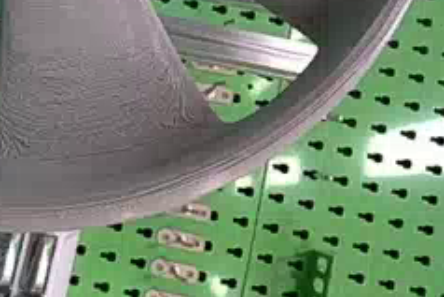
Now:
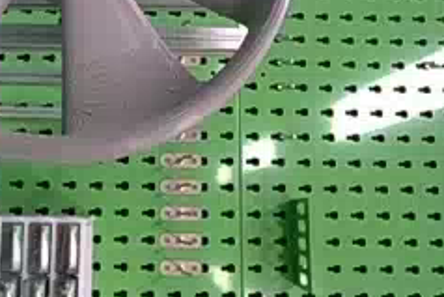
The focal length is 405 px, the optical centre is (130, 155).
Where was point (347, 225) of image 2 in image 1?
[373, 293]
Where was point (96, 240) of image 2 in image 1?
[79, 250]
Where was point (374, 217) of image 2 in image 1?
[406, 290]
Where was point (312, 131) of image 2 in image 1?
[352, 176]
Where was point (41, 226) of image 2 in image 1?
[12, 234]
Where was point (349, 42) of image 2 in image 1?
[418, 79]
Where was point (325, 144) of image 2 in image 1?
[365, 194]
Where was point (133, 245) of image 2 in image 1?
[120, 265]
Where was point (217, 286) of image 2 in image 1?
out of view
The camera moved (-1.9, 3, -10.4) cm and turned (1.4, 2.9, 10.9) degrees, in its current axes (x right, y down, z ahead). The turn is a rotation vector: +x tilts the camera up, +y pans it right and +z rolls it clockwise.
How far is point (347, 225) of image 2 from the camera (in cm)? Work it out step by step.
Same point in image 1: (373, 293)
Lens distortion: small
Without the rotation = (373, 293) rotated by (-1.4, -2.9, -10.9) degrees = (369, 254)
Disparity in y = 254 - 225 = 29 px
Pixels from centre = 254 - 155 = 99 px
Depth = (focal length × move down - pixels from centre × move ahead) / disparity = (405 × 3 - 99 × (-10.4)) / 29 = (1215 - (-1029.6)) / 29 = 2244.6 / 29 = 77.4 cm
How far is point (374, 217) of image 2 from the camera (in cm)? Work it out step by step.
Same point in image 1: (406, 290)
Lens distortion: small
Without the rotation = (406, 290) rotated by (-1.4, -2.9, -10.9) degrees = (399, 245)
Disparity in y = 245 - 217 = 28 px
Pixels from centre = 245 - 155 = 90 px
Depth = (focal length × move down - pixels from centre × move ahead) / disparity = (405 × 3 - 90 × (-10.4)) / 28 = (1215 - (-936)) / 28 = 2151 / 28 = 76.8 cm
